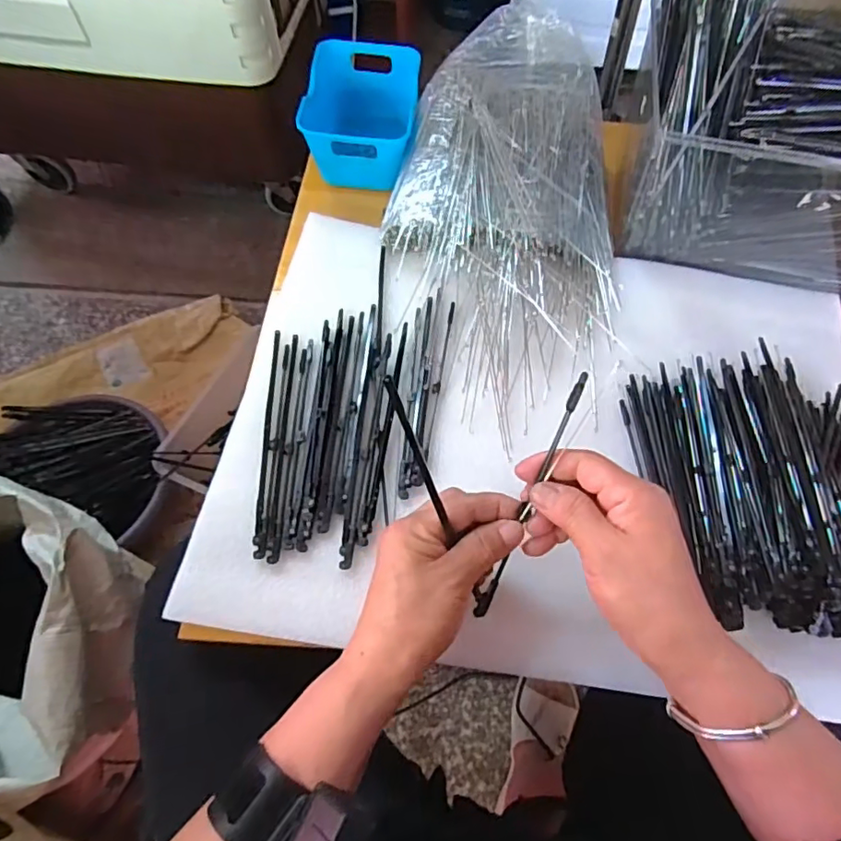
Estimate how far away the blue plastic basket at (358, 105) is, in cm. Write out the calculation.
Edges: (358, 41), (358, 189)
Real span ≈ 15.1 cm
Span in the image = 189 − 41 = 148 px
Focal length ≈ 550 px
Depth = focal length × real span / span in the image = 550 × 15.1 / 148 = 56.1 cm
